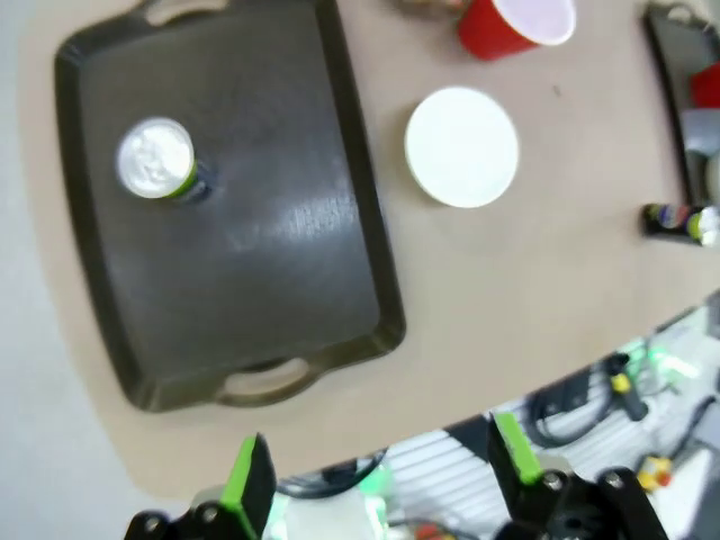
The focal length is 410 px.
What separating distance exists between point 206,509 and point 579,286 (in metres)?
0.467

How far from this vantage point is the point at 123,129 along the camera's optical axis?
315mm

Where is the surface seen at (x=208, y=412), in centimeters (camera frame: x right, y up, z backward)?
(-14.4, -13.4, -37.9)

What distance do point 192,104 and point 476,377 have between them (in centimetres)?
40.7

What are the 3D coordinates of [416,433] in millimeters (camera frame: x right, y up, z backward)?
(75, -178, -442)

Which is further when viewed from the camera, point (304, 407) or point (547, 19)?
point (304, 407)

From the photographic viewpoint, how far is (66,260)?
1.062 feet

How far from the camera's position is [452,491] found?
2.266ft

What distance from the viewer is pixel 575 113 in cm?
39.7

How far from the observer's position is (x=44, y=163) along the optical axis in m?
0.301

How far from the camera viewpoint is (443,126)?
0.346m

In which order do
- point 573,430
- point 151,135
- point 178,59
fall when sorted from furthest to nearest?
point 573,430 → point 178,59 → point 151,135

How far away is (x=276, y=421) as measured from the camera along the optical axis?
402 millimetres

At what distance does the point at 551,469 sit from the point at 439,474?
657 mm

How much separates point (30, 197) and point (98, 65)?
5.58 inches

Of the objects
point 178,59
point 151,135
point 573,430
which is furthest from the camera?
point 573,430

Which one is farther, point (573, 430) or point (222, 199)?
point (573, 430)

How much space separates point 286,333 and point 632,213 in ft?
1.470

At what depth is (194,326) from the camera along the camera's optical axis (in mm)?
364

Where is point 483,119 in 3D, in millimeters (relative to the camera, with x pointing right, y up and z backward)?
(122, 148, -347)

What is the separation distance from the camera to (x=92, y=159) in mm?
313

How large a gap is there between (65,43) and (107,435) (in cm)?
40.1
